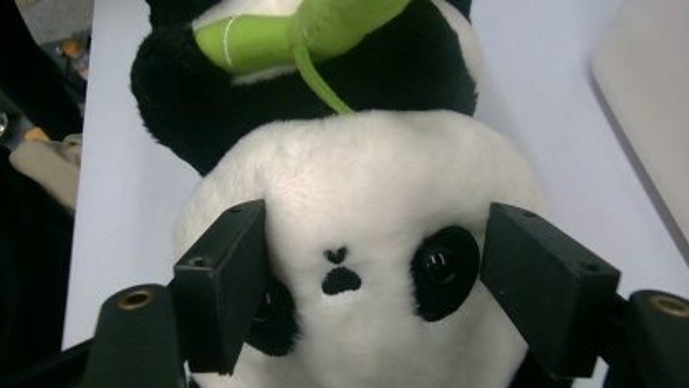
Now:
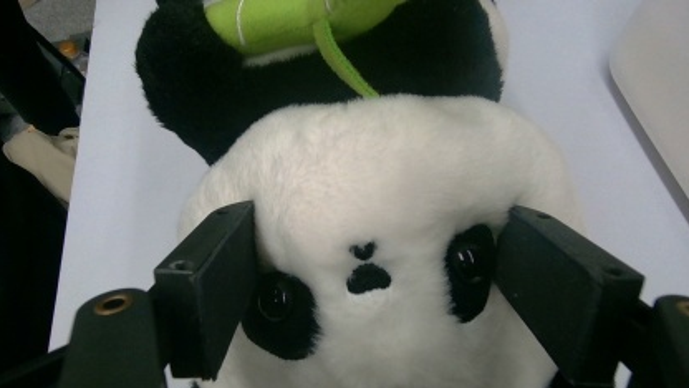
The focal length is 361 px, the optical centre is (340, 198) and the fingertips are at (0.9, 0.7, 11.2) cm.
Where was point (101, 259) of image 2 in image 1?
[107, 265]
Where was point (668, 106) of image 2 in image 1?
[643, 109]
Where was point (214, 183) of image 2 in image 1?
[204, 192]
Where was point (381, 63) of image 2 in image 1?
[359, 81]
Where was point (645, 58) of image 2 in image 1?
[622, 61]
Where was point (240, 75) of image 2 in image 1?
[229, 93]
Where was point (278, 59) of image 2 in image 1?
[263, 77]
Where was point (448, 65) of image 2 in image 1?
[419, 83]
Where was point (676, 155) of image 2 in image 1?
[651, 156]
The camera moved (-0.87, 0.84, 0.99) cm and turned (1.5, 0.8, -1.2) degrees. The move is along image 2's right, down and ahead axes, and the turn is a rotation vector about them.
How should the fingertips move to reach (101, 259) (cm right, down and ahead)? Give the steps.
Same point in image 1: (107, 265)
Lens distortion: small, but the parallax is too slight for a reliable depth
Depth ≈ 19.1 cm
Right of the camera ≈ -12.8 cm
Down from the camera ≈ 3.2 cm
Offset = (right, down, depth) - fingertips = (-12.8, 3.2, 19.1) - (0.9, 0.7, 11.2) = (-13.7, 2.5, 7.9) cm
Between the fingers? no
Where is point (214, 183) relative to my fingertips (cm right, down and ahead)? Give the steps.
Same point in image 1: (204, 192)
Lens distortion: small
Without the rotation = (204, 192) rotated by (-1.5, -0.8, 1.2) degrees = (198, 199)
Disparity in x = 198 - 214 = -16 px
Pixels from centre = 198 - 340 = -142 px
Depth = (focal length * move right - pixels from centre * move ahead) / disparity = (361 * (-0.87) - (-142) * 0.99) / (-16) = (-314.07 - (-140.58)) / (-16) = -173.49 / (-16) = 10.8 cm
Right of the camera = (x - centre x) * depth / focal length = (214 - 340) * 10.8 / 361 = -3.8 cm
Down from the camera = (y - centre y) * depth / focal length = (183 - 198) * 10.8 / 361 = -0.4 cm
Offset = (right, down, depth) - fingertips = (-3.8, -0.4, 10.8) - (0.9, 0.7, 11.2) = (-4.7, -1.1, -0.4) cm
Between the fingers? maybe
